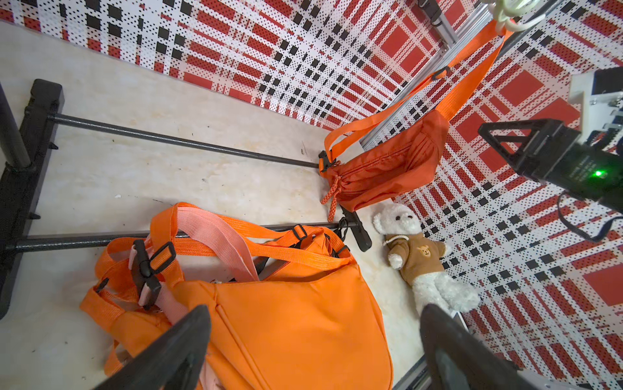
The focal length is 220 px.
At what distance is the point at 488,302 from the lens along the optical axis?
64.8 cm

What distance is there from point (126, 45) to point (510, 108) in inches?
38.99

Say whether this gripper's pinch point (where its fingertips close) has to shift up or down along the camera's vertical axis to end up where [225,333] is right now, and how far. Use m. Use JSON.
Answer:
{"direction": "down", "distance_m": 0.076}

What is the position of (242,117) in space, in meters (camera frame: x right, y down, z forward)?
(-0.195, -0.188, 0.586)

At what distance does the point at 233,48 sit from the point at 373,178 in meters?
0.466

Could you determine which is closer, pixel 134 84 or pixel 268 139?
pixel 134 84

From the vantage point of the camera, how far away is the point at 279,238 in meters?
0.415

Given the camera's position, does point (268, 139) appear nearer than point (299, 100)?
Yes

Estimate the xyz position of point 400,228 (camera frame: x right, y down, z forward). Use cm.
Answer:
(24.3, 9.4, 62.1)

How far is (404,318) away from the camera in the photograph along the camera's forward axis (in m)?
0.524

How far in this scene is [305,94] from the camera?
738mm

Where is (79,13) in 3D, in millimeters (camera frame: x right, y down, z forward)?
(-445, -316, 411)

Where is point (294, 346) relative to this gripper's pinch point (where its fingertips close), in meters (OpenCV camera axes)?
(-0.022, 0.108, 0.146)

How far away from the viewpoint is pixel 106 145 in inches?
13.56

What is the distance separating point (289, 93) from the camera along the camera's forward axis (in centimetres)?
71.1

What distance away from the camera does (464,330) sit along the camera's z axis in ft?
0.245

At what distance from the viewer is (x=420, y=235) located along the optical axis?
61.8 cm

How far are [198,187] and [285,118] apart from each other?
40.0 cm

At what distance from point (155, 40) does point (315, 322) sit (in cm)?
62.6

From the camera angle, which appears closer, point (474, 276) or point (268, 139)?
point (268, 139)

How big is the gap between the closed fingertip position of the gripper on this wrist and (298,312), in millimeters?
197

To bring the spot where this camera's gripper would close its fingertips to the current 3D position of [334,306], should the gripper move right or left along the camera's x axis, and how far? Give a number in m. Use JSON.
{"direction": "right", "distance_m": 0.029}

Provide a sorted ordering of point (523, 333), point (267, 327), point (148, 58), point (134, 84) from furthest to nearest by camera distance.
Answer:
point (523, 333)
point (148, 58)
point (134, 84)
point (267, 327)

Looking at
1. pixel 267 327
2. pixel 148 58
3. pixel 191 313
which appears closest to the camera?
pixel 191 313

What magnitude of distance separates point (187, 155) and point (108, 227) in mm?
174

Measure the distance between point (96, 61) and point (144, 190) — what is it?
291mm

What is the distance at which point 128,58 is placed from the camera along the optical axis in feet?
1.610
